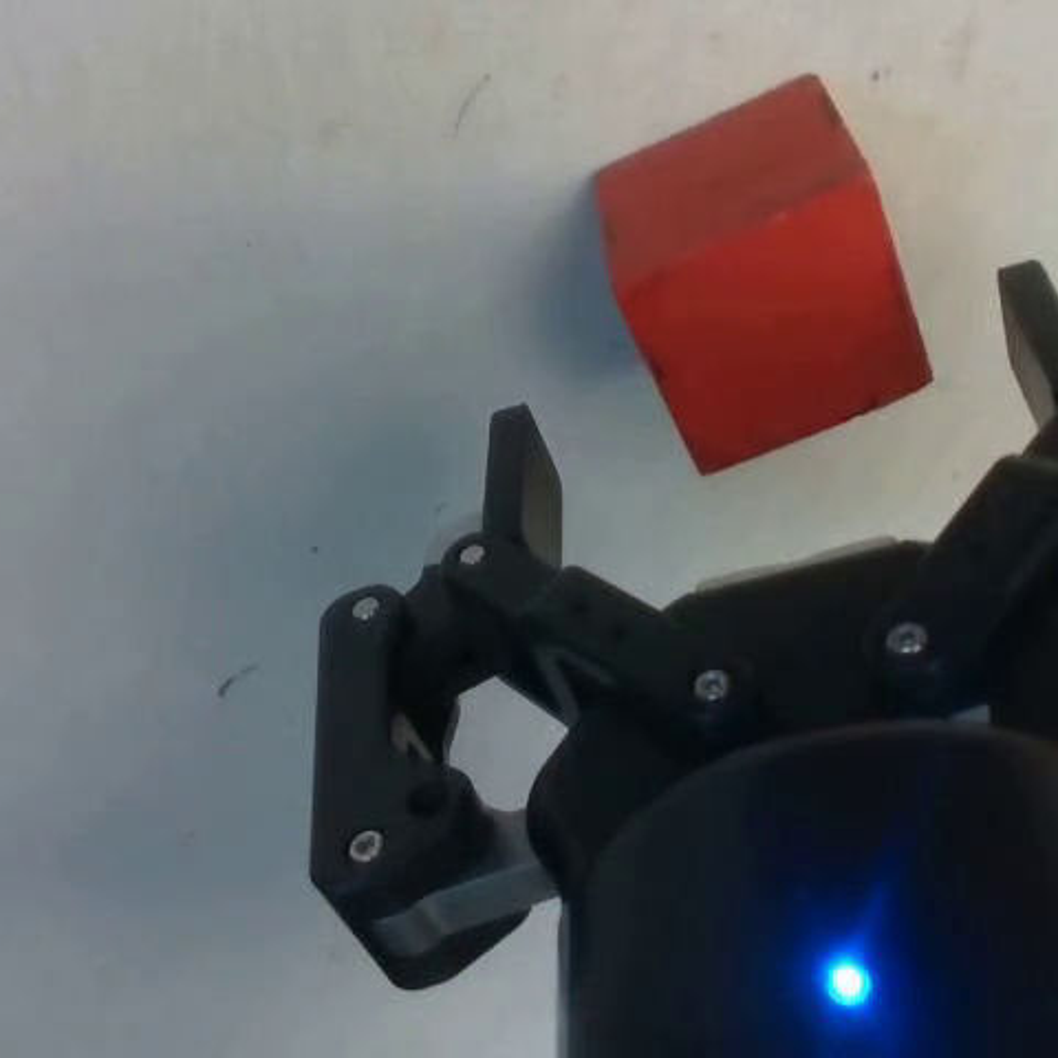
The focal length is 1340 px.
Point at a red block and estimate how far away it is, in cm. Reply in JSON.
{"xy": [754, 263], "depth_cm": 24.0}
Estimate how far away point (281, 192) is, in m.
0.280
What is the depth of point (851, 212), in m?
0.236
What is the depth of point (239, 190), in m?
0.279
